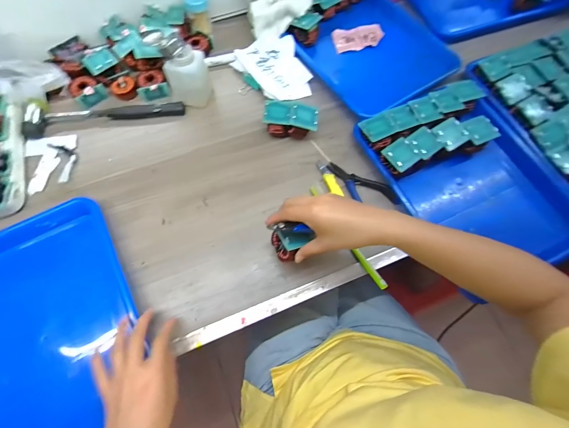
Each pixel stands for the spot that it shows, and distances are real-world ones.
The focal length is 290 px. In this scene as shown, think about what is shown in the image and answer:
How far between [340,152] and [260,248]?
23.5 centimetres

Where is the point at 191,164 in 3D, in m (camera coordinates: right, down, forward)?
(-0.160, -0.084, 0.493)

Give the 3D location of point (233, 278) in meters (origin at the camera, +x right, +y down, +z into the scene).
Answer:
(-0.075, 0.095, 0.427)

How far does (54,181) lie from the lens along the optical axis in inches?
18.55

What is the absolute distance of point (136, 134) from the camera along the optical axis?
20.07 inches

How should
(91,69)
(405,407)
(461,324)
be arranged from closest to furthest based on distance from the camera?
(405,407)
(91,69)
(461,324)

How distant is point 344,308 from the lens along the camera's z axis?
1.778 ft

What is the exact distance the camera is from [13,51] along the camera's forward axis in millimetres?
513

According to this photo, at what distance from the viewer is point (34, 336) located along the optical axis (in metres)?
0.433

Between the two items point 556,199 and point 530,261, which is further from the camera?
point 556,199

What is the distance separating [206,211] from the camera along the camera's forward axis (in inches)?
18.08

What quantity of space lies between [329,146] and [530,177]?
0.346 metres

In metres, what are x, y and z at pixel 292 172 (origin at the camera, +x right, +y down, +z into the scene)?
(0.014, -0.070, 0.484)

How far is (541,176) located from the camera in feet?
1.613

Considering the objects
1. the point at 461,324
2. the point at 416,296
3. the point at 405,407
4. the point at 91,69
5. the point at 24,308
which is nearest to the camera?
the point at 405,407

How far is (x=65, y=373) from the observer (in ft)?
1.426

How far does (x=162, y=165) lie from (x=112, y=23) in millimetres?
298

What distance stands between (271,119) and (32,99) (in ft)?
1.411

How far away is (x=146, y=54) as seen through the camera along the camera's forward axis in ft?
1.684

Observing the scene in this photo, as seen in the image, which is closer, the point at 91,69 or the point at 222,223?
the point at 222,223

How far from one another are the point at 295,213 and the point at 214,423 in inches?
43.15

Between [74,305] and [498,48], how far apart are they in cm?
103.5

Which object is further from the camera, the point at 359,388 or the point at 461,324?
the point at 461,324
